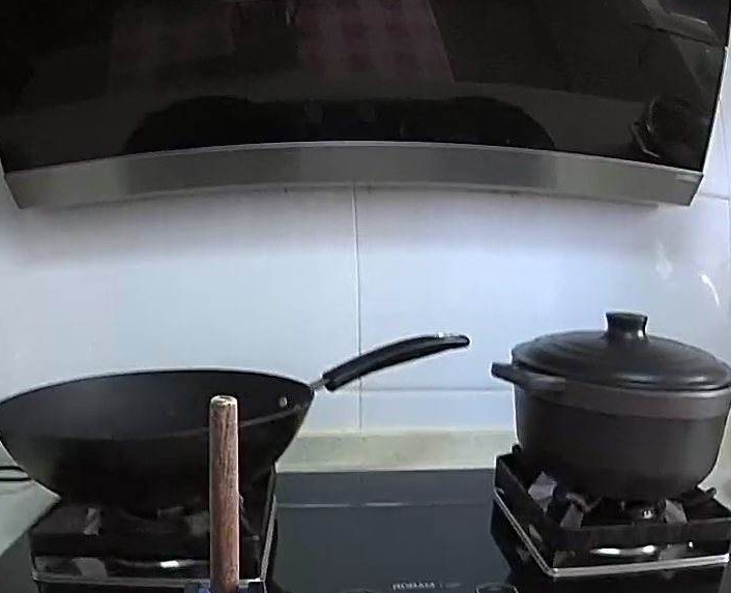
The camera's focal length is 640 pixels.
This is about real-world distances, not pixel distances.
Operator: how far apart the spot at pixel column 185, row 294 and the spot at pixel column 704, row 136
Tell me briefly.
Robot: That's roughly 73.8 centimetres.
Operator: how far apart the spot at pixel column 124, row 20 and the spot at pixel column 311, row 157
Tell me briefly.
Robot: That's roughly 26.7 centimetres.
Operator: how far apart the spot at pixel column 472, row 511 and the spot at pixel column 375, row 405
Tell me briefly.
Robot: That's roughly 24.9 centimetres.
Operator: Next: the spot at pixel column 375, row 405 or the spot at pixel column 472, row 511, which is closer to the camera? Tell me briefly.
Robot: The spot at pixel column 472, row 511.
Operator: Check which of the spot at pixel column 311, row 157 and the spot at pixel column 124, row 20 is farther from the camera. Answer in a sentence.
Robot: The farther one is the spot at pixel column 311, row 157.
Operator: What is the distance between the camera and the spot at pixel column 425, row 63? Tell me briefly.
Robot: 69.6 centimetres, roughly.
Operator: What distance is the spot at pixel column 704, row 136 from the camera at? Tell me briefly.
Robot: It's roughly 75.4 centimetres from the lens.
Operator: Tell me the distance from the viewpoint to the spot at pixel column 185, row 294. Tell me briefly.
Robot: About 84.0 centimetres.
